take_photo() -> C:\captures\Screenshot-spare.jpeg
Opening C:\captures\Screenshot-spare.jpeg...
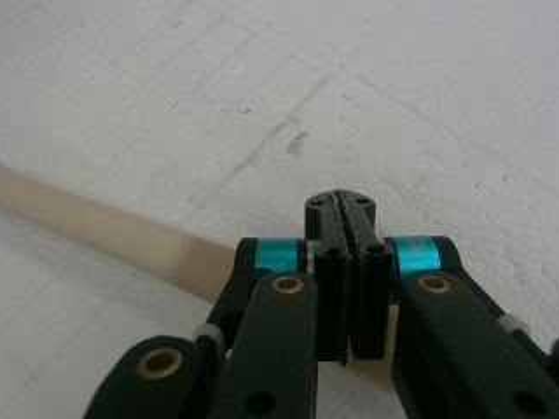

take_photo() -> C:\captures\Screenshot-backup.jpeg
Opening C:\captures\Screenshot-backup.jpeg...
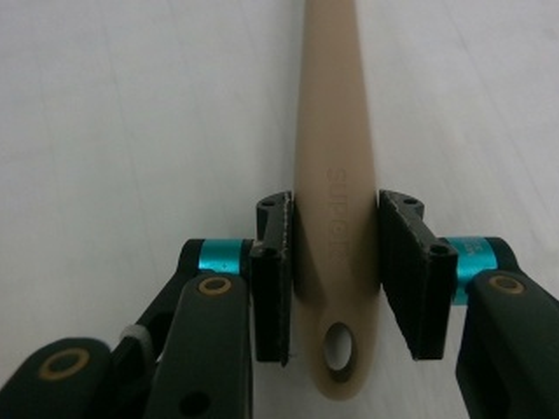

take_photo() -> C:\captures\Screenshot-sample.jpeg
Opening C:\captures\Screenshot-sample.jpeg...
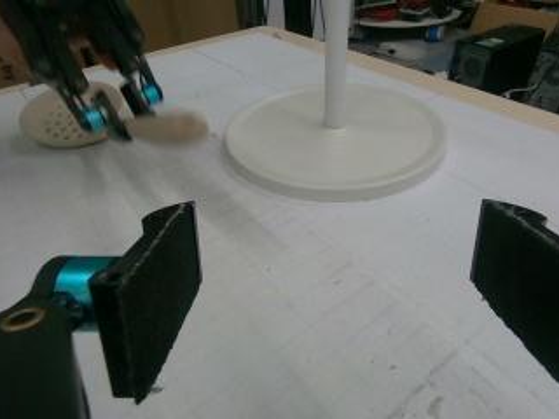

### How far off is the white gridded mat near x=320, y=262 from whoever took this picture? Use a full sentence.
From the lens, the white gridded mat near x=320, y=262 is about 9.5 inches away.

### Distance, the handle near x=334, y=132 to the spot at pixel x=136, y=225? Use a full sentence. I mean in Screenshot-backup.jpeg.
A string stretched from the handle near x=334, y=132 to the spot at pixel x=136, y=225 would measure 2.5 inches.

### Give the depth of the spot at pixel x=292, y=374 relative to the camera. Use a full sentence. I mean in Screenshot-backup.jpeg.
The distance between the lens and the spot at pixel x=292, y=374 is 3.7 inches.

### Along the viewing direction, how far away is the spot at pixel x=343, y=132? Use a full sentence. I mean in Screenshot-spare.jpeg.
Looking through the camera, the spot at pixel x=343, y=132 is about 5.5 inches away.

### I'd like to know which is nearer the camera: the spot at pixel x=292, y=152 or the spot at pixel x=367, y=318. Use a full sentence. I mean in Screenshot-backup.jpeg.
Looking at the spot at pixel x=292, y=152 and the spot at pixel x=367, y=318, what sits nearer the lens is the spot at pixel x=367, y=318.

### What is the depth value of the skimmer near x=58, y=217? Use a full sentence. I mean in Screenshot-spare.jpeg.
The skimmer near x=58, y=217 has a depth from the camera of 5.2 inches.

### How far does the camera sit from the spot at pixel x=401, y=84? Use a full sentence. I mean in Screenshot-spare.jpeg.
The z-distance from the camera to the spot at pixel x=401, y=84 is 5.7 inches.

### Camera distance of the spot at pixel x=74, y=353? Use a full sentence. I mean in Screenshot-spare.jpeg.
The estimated depth of the spot at pixel x=74, y=353 from the camera is 4.5 inches.

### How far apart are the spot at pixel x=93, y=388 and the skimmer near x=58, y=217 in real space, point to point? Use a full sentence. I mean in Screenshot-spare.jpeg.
The spot at pixel x=93, y=388 and the skimmer near x=58, y=217 sit about 2.3 inches from each other.

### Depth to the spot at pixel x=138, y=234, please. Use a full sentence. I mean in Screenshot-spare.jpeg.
The camera sees the spot at pixel x=138, y=234 at a depth of 5.0 inches.

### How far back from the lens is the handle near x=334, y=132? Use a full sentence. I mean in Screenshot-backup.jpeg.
The picture puts the handle near x=334, y=132 at a depth of 3.9 inches.

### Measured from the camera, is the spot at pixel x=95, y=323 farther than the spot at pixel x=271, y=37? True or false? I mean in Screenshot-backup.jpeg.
false

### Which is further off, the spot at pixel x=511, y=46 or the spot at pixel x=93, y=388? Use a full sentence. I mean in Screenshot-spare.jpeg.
Between the spot at pixel x=511, y=46 and the spot at pixel x=93, y=388, the greater distance from the camera belongs to the spot at pixel x=511, y=46.

